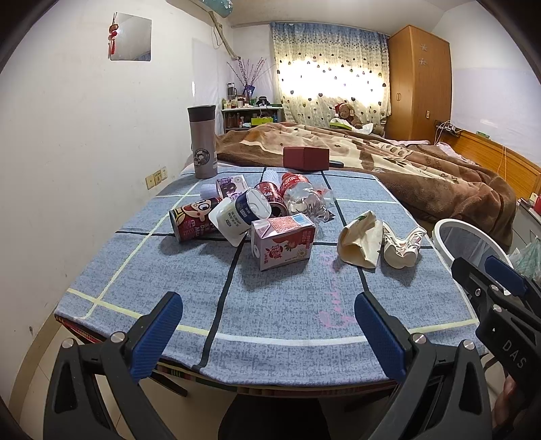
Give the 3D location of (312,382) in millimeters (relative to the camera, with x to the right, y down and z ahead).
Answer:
(35, 119, 133)

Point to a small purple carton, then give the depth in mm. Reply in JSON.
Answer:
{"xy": [231, 185], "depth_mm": 346}

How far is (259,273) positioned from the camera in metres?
0.24

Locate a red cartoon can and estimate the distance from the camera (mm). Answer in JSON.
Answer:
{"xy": [193, 220], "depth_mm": 280}

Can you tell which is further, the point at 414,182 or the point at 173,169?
the point at 173,169

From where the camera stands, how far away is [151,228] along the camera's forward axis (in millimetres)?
330

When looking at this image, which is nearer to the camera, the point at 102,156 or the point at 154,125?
the point at 102,156

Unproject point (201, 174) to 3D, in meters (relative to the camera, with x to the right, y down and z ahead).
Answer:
(-0.180, -0.160, 0.528)

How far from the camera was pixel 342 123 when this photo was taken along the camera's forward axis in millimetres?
2220

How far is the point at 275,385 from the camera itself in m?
0.13

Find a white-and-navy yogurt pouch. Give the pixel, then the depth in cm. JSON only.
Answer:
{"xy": [241, 213], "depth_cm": 25.8}

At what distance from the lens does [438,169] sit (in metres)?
0.87

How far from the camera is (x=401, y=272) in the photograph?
23.4 centimetres

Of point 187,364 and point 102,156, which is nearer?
point 187,364

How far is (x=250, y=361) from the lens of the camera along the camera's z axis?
0.503 ft

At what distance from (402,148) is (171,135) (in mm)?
1700

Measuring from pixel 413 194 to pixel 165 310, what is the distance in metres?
0.84

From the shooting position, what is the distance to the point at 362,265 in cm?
24.8

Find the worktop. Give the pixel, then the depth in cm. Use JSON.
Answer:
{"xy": [287, 304], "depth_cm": 20.7}

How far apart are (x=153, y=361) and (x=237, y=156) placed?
2.472ft

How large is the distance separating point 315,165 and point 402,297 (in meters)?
0.44
